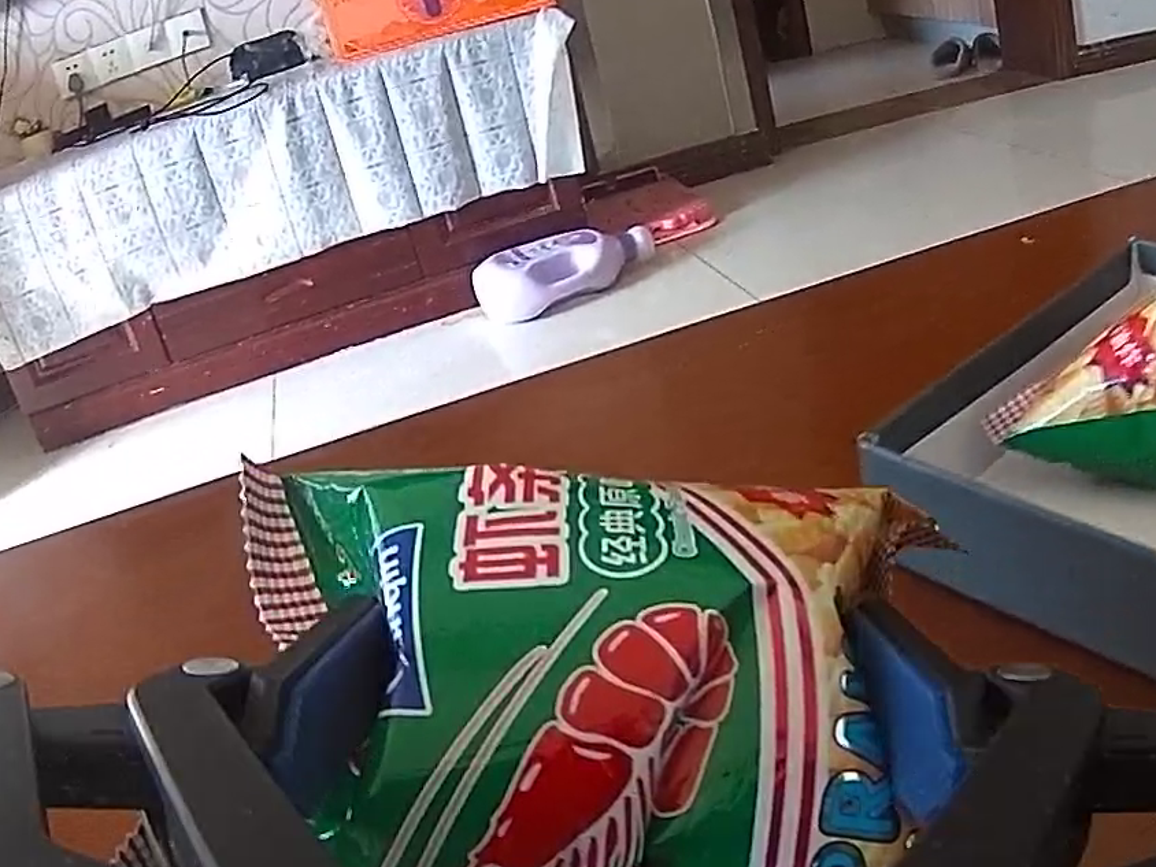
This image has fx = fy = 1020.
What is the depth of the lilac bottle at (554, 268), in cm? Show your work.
Real size ≈ 34.0 cm
Edge pixels: (478, 300), (648, 230)
Apparent size = sqrt((648 - 478)^2 + (300 - 230)^2) = 184 px
Distance = focal length * real size / apparent size = 1020 * 34.0 / 184 = 188.5 cm
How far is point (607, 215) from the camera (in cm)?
205.1
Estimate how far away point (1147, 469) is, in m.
0.276
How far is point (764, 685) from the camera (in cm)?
11.3
